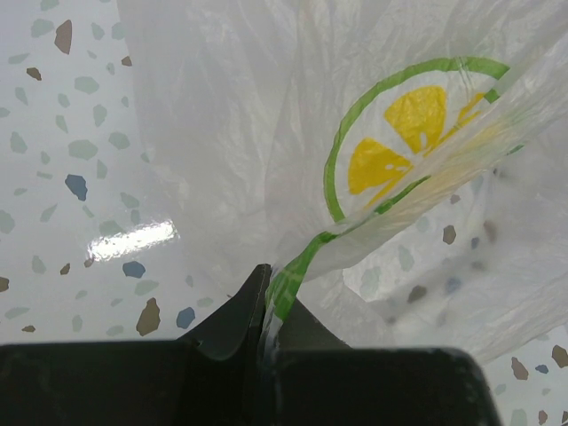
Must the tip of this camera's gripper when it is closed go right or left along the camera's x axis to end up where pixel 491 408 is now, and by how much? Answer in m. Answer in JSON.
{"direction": "right", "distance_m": 0.027}

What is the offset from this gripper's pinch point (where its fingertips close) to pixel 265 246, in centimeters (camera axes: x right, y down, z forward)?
(-1.0, -0.1, 11.4)

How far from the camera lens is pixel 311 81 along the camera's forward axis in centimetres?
28.0

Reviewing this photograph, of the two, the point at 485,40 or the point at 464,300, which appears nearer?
the point at 464,300

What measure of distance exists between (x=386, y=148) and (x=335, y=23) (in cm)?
11.5

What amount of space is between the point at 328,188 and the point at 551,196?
20.1cm

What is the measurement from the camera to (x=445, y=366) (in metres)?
0.033

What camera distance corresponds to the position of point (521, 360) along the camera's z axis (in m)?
0.283

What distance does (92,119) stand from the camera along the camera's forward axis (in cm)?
25.7

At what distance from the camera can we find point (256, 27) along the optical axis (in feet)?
0.911

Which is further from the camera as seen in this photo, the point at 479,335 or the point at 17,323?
the point at 479,335

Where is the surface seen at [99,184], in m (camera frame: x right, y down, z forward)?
(-0.140, -0.023, 0.252)

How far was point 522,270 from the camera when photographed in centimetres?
29.3

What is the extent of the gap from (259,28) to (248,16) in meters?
0.014

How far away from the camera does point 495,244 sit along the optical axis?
293 mm

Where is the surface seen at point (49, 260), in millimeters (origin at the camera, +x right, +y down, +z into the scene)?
(-170, 31, 241)

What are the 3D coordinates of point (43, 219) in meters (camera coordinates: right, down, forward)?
(-0.176, 0.003, 0.244)

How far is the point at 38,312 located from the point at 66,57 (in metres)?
0.189

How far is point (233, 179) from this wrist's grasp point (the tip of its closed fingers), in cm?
13.1

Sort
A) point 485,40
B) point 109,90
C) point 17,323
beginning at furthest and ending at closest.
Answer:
point 485,40 > point 109,90 > point 17,323

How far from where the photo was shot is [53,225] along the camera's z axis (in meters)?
0.244

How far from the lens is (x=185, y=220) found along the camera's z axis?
25.8 centimetres

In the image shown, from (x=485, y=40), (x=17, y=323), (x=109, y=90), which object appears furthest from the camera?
(x=485, y=40)

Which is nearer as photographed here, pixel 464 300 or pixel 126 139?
pixel 126 139

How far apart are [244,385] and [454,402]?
0.039m

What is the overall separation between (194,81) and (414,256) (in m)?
0.224

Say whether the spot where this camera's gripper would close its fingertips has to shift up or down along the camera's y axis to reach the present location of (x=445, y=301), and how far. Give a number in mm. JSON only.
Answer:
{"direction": "down", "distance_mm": 45}
